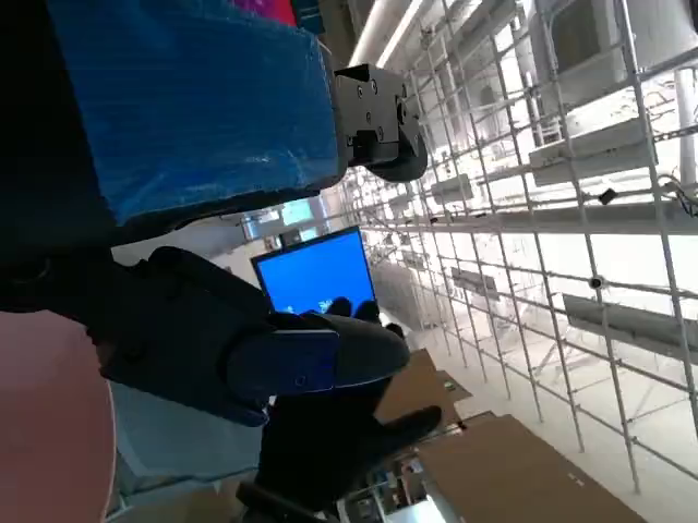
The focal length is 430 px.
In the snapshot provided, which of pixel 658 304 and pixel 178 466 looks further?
pixel 658 304

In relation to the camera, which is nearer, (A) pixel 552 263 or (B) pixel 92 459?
(B) pixel 92 459

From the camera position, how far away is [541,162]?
3.462 m

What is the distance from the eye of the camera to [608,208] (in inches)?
116.46

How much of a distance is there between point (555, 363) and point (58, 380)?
4.411 meters

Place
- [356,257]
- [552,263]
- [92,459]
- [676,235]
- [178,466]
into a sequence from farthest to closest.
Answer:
[552,263] → [676,235] → [356,257] → [178,466] → [92,459]

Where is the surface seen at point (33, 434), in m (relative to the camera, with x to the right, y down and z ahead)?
(-0.216, 0.117, 0.291)

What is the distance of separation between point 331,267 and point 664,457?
2862mm

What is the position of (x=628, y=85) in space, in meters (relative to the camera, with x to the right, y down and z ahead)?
(1.663, -1.059, 2.504)

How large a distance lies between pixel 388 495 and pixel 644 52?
3.571m

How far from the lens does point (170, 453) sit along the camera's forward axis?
1.035 meters

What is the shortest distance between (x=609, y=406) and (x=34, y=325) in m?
4.030

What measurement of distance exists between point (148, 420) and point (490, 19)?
3.805 metres

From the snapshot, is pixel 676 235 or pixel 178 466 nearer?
pixel 178 466

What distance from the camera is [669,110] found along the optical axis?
2.348 metres

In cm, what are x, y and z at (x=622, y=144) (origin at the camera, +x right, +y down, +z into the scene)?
(175.0, -76.5, 269.9)

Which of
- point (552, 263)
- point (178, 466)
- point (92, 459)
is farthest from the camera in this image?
point (552, 263)

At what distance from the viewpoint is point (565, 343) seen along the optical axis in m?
3.802

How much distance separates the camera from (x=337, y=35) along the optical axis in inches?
215.78

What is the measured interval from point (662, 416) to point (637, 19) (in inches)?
101.51

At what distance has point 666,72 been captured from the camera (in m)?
2.301

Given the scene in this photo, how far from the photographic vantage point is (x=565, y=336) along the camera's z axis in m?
3.884

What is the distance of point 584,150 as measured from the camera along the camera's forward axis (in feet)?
9.889
